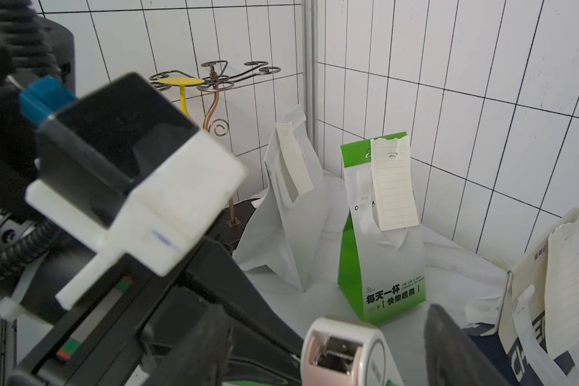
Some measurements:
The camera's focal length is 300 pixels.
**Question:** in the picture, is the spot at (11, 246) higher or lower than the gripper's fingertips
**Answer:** higher

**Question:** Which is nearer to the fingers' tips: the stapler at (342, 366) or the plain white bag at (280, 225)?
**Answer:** stapler

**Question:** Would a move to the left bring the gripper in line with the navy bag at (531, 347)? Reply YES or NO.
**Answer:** NO

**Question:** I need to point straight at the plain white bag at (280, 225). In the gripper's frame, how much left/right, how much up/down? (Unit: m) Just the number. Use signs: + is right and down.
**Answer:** (-0.080, 0.248)

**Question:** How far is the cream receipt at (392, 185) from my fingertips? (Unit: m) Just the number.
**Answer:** 0.381

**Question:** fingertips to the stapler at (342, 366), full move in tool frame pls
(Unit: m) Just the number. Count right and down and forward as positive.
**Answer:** (0.006, 0.039, 0.010)

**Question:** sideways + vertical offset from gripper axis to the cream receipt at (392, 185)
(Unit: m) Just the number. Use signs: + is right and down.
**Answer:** (0.100, 0.163)

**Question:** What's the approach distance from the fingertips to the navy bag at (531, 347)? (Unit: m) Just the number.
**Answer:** 0.123

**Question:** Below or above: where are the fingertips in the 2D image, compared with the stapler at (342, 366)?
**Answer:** above

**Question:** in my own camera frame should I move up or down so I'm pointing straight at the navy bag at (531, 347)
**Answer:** down

